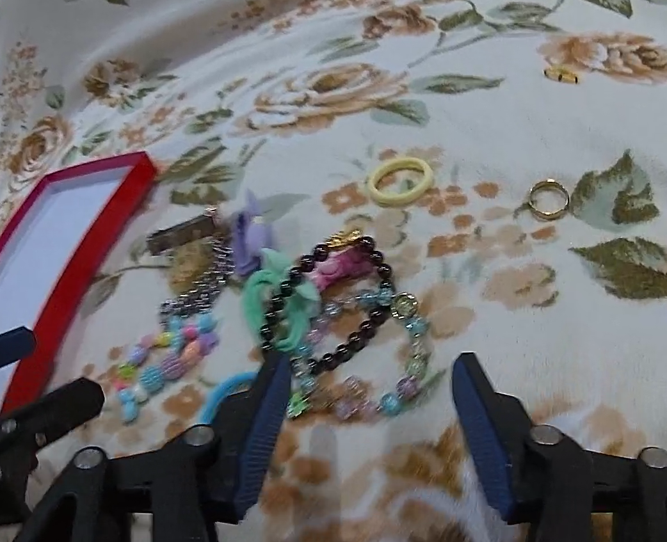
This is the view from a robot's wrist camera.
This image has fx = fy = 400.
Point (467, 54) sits 11.4 inches from the camera.
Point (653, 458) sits 2.3 inches from the camera.
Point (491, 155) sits 8.2 inches from the camera.
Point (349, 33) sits 14.8 inches from the camera.
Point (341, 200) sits 8.9 inches from the camera.
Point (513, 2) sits 13.1 inches from the camera.
